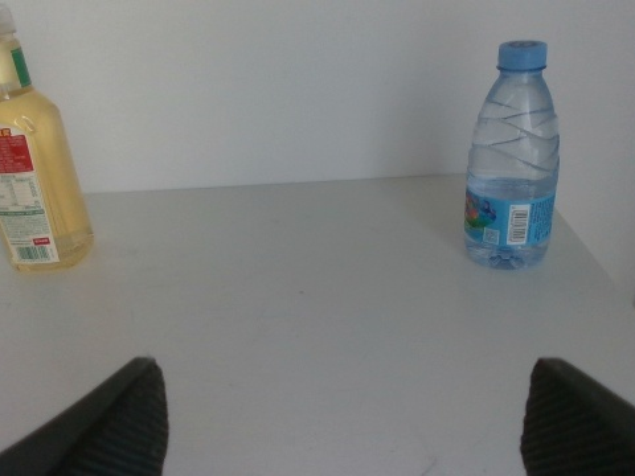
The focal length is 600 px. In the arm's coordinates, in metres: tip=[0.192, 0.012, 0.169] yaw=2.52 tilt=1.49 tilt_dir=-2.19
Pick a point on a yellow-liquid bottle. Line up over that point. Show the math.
Yellow-liquid bottle: pixel (21, 146)
Where the gripper would land: below the image
Error right in the image ≈ -0.232 m
Error up in the image ≈ 0.341 m
Image right, in the arm's axes = (cos(yaw), sin(yaw)) = (cos(2.52), sin(2.52)) = (-0.813, 0.582)
Image up, in the arm's axes = (-sin(yaw), cos(yaw)) = (-0.582, -0.813)
Move = error right * image right + error up * image up = -0.232 * (-0.813, 0.582) + 0.341 * (-0.582, -0.813) = (-0.010, -0.412) m
Goal = tip + move = (0.192, 0.012) + (-0.010, -0.412) = (0.182, -0.400) m
Length of the move = sqrt((-0.010)^2 + (-0.412)^2) = 0.412 m
Lined up already (within 0.02 m)? 0.412 >= 0.02, so no
